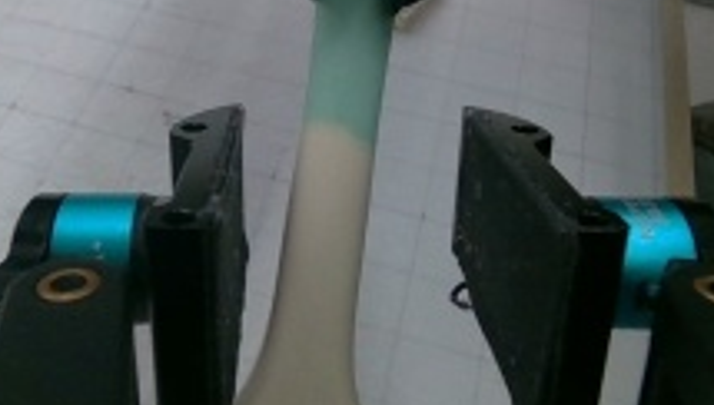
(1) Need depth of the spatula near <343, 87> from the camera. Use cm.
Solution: I'd say 12.0 cm.
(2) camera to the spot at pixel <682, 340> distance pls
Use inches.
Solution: Somewhere near 2.7 in.
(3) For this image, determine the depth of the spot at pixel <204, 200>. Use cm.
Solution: Depth: 7.9 cm.
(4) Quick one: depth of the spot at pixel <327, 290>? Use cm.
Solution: The spot at pixel <327, 290> sits about 9.3 cm away.
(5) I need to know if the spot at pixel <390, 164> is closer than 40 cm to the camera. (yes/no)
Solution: yes
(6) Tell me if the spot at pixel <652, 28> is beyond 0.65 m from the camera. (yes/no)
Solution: no
